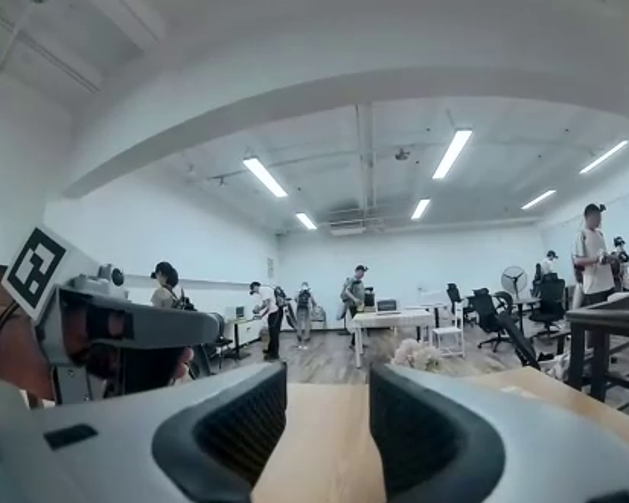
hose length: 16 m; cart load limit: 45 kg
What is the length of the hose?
16 m
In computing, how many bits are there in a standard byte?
Eight bits
Give me the depth of the flowers at (416, 355). Use feet. No need to be exact.
Roughly 2 feet
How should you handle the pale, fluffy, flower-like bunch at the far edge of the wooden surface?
Grip it gently and low down so the soft top isn't crushed.
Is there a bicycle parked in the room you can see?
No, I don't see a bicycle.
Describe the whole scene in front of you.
I'm looking across a wooden surface into a bright, white-walled room with ceiling lights and a wood-look floor. Several people wearing caps or headgear are standing around, some near tables. There are also black office chairs, a white chair and a fan.
